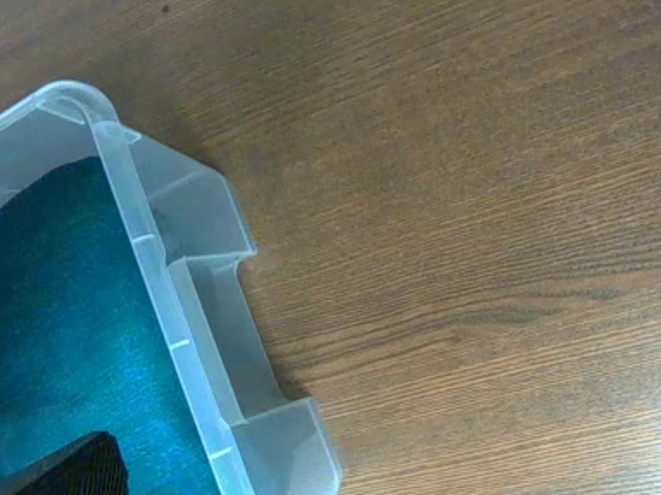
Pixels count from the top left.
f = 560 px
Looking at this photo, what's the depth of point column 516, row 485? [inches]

About 13.0 in

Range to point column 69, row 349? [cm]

About 30.6 cm

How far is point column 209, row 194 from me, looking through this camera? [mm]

About 384 mm

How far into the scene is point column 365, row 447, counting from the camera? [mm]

About 364 mm

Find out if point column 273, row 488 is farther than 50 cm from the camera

No

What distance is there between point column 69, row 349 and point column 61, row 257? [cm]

About 4.9 cm

